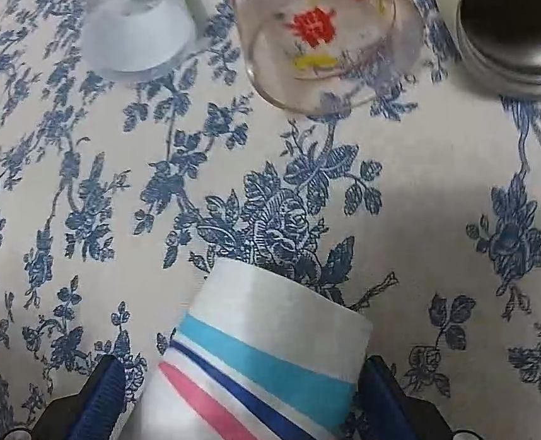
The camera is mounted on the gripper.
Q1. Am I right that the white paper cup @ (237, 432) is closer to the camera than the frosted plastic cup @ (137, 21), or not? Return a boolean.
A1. True

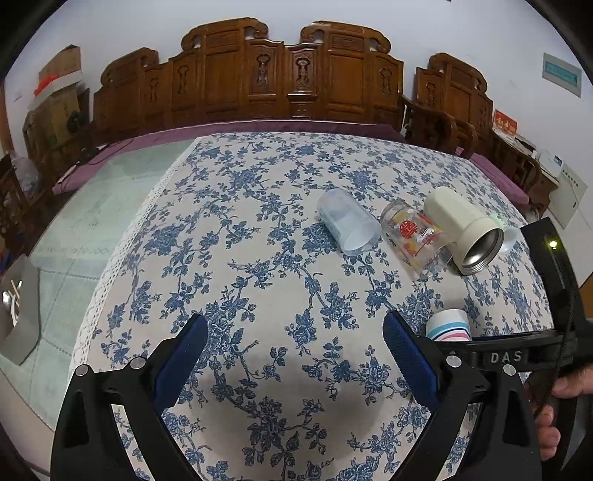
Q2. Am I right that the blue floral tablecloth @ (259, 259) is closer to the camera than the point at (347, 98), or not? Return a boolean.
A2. True

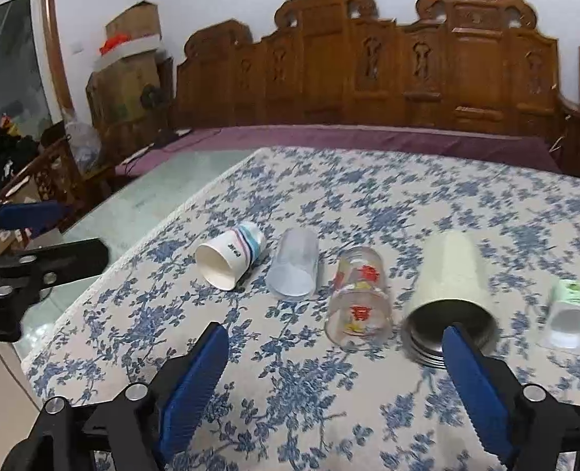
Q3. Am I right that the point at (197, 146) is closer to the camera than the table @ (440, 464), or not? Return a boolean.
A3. False

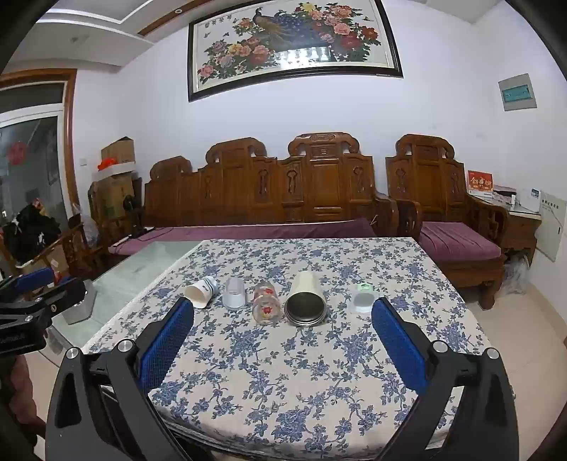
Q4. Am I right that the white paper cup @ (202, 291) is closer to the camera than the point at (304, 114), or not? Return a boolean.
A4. True

